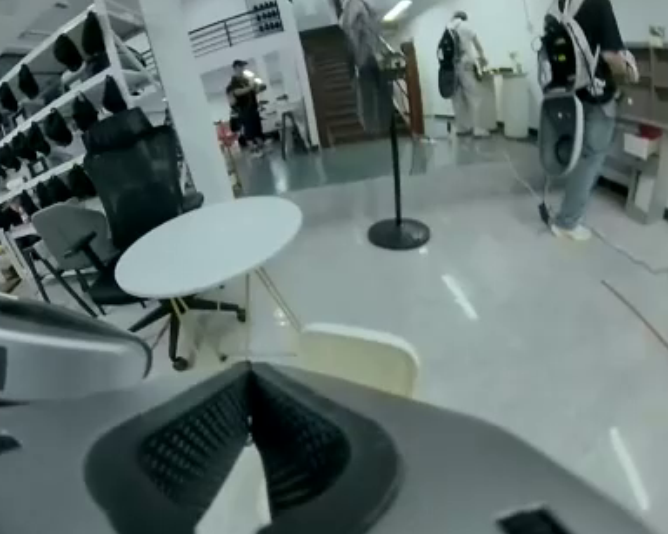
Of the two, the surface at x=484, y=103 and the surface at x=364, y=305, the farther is the surface at x=484, y=103.
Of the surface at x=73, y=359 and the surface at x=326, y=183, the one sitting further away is the surface at x=326, y=183.
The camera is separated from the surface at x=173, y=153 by 1.04 m.
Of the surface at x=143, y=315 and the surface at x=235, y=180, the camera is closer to the surface at x=143, y=315.
